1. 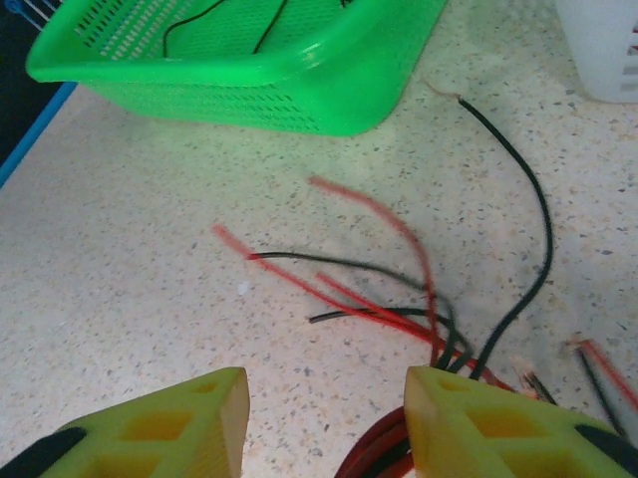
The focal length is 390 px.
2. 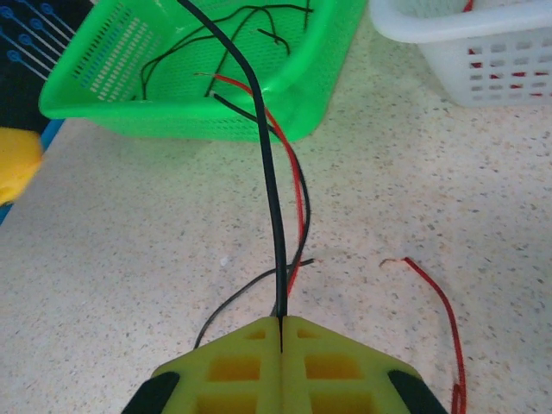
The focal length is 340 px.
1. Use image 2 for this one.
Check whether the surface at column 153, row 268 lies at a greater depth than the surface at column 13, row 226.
no
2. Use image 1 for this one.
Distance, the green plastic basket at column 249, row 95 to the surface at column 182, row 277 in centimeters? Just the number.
13.5
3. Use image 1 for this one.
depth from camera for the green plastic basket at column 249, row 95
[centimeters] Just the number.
23.2
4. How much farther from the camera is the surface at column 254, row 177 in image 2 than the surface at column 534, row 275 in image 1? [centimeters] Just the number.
14.0
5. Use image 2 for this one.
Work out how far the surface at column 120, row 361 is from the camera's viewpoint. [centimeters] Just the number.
29.8
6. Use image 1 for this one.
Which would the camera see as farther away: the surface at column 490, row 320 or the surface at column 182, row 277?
surface at column 182, row 277
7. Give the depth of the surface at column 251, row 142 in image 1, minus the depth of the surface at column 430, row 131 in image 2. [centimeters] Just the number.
5.9
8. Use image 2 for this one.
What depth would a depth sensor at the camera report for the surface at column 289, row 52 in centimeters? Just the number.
35.7
